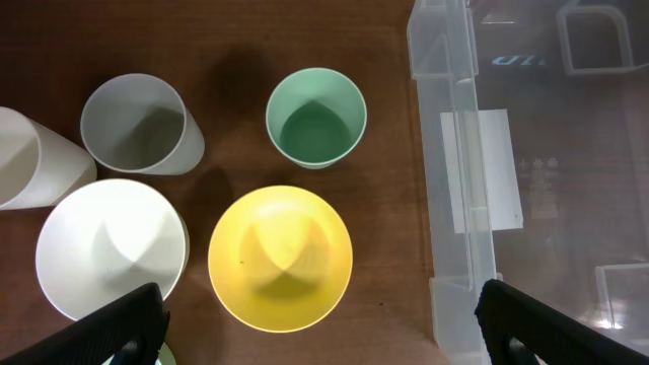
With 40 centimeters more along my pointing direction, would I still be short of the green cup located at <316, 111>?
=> Nope.
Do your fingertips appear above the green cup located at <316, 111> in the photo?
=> Nope.
